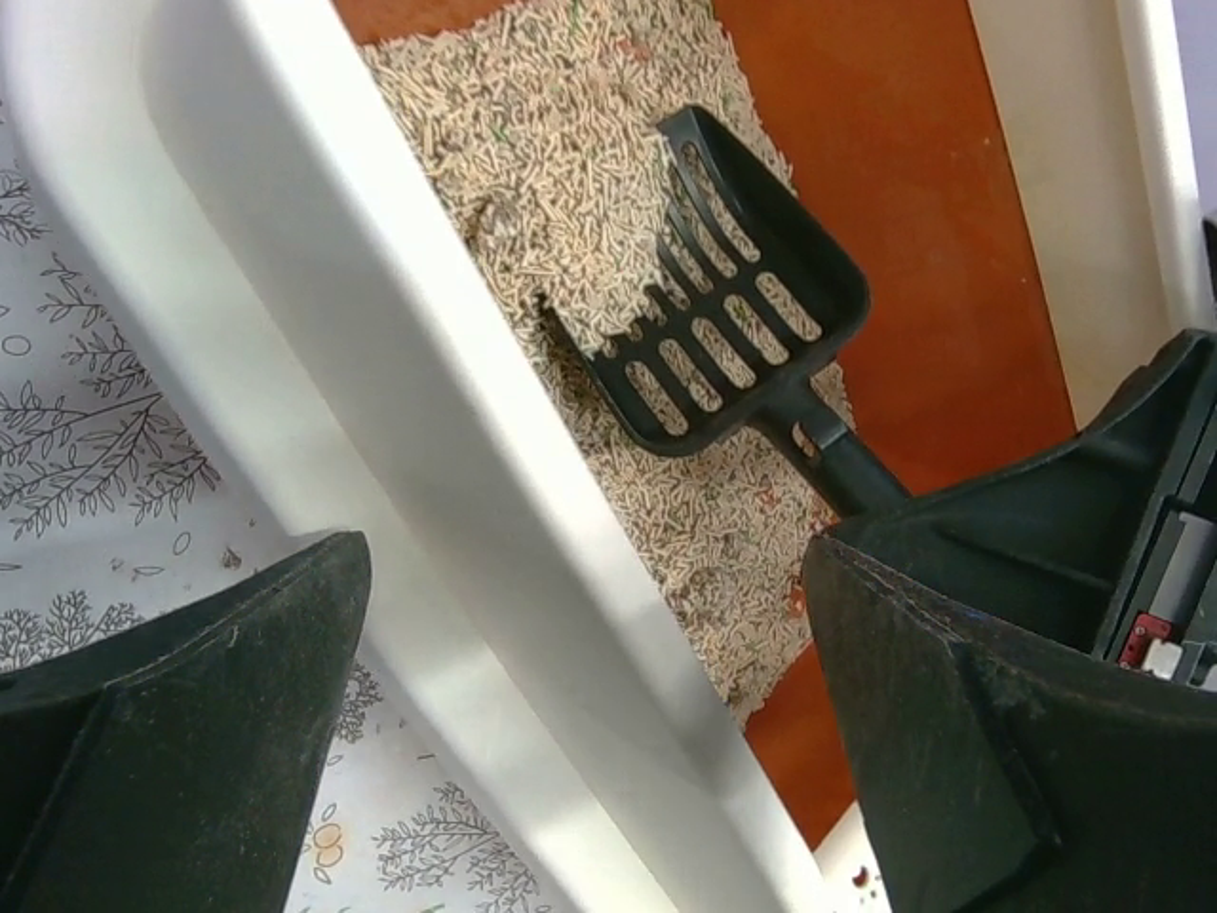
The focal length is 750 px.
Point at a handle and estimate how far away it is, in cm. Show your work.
Pixel: (843, 466)
Edge pixels: (807, 480), (855, 434)
Size in the image = sqrt((855 - 807)**2 + (480 - 434)**2) = 66 px
Physical size ~ 2.3 cm
Depth = focal length * physical size / size in the image = 750 * 2.3 / 66 = 26.1 cm
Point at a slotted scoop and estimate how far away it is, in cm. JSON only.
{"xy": [757, 303], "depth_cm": 29.1}
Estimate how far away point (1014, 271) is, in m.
0.28
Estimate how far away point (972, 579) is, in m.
0.22
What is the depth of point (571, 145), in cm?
27.2
